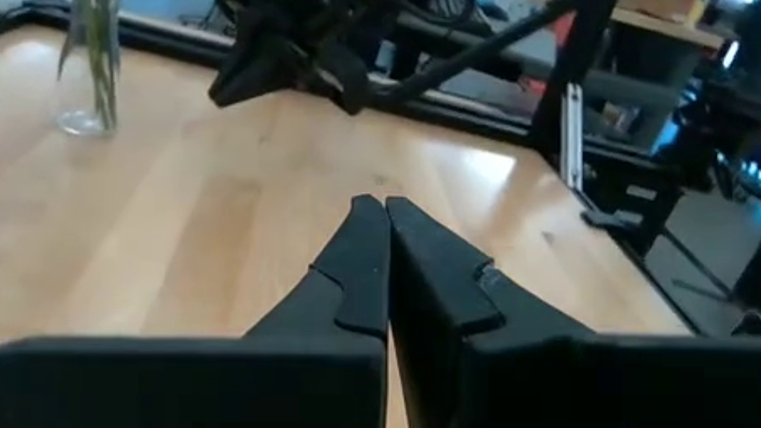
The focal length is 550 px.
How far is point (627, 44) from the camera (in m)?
2.440
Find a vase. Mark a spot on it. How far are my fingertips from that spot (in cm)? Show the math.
Where the fingertips would meet: at (381, 233), depth: about 11.0 cm
Vase: at (88, 61), depth: about 46.8 cm
Forward = object depth - fingertip depth = 46.8 - 11.0 = 35.8 cm
Right of the fingertips: about -21.9 cm
Down from the fingertips: about -8.5 cm
Straight-line distance = sqrt(forward^2 + right^2 + down^2) = sqrt(35.8^2 + (-21.9)^2 + (-8.5)^2) = 42.8 cm
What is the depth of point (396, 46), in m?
1.234
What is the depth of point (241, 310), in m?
0.343
